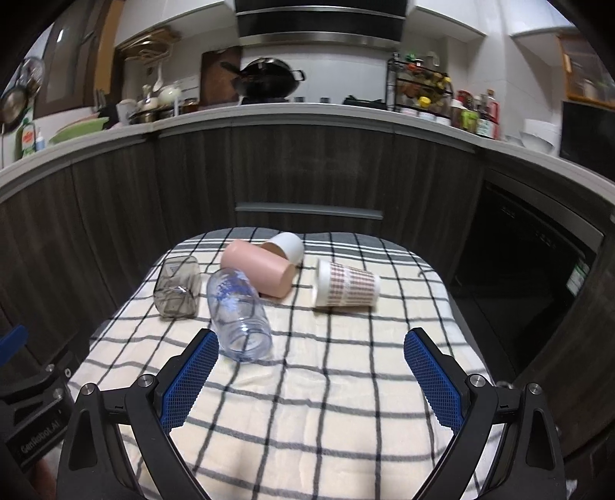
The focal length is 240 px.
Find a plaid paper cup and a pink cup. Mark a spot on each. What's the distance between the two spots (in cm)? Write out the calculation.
Plaid paper cup: pixel (340, 285), depth: about 31.9 cm
Pink cup: pixel (270, 273), depth: about 33.7 cm
Offset across the image: about 10.0 cm
Depth offset = 33.7 - 31.9 = 1.8 cm
Total distance = sqrt(offset across the image^2 + depth offset^2) = sqrt(10.0^2 + 1.8^2) = 10.2 cm
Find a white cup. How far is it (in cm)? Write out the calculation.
Pixel: (287, 245)
Edges: (272, 237), (303, 254)
Apparent span = sqrt((303 - 272)^2 + (254 - 237)^2) = 35 px
Actual span: about 6.1 cm
Depth = focal length * actual span / apparent span = 240 * 6.1 / 35 = 41.8 cm
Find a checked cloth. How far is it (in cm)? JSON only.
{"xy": [329, 417], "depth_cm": 20.6}
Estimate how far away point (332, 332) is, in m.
0.312
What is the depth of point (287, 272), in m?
0.351
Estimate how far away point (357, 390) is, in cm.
23.5
